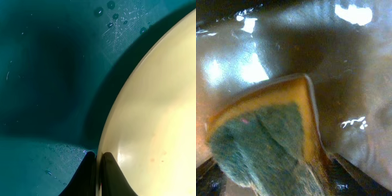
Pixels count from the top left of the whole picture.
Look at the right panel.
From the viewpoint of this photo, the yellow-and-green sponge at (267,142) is 0.077 m away.
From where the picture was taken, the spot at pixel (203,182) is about 0.064 m away.
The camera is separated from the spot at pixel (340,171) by 0.080 m.
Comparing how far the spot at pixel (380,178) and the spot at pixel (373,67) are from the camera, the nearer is the spot at pixel (373,67).
